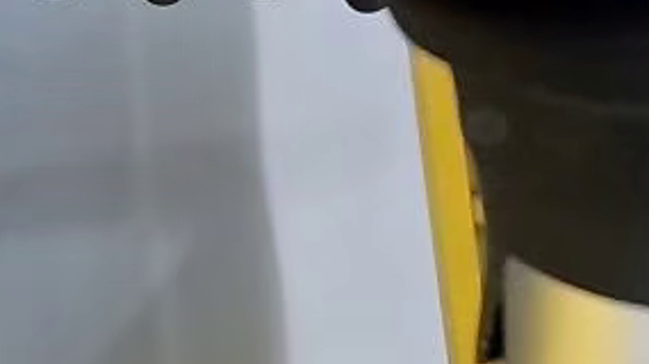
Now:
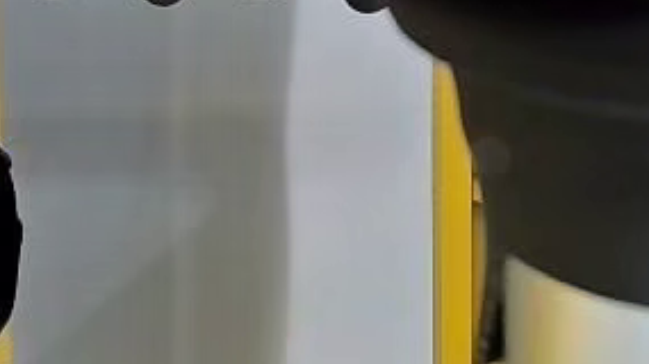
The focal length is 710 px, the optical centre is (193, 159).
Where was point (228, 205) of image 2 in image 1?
[211, 243]
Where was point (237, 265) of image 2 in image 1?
[227, 304]
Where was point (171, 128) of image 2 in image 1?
[142, 168]
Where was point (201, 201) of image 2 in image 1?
[181, 241]
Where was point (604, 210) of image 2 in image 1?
on the gripper
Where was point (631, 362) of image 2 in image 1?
on the gripper
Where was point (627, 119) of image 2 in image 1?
on the gripper
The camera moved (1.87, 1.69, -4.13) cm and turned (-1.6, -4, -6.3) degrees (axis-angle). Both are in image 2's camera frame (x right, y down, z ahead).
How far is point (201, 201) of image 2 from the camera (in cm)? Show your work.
Same point in image 1: (181, 241)
Lens distortion: small
Corrected for the turn = (181, 241) rotated by (1.6, 4, 6.3) degrees = (223, 222)
Disparity in x = 223 − 201 = 22 px
Pixels from centre = 223 − 193 = 30 px
Depth = (focal length × move right − pixels from centre × move ahead) / disparity = (710 × 1.87 − 30 × (-4.13)) / 22 = (1327.7 − (-123.9)) / 22 = 1451.6 / 22 = 66.0 cm
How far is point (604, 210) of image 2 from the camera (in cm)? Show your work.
Same point in image 1: it moves with the camera, so can't triangulate
Depth by eye ≈ 5.2 cm
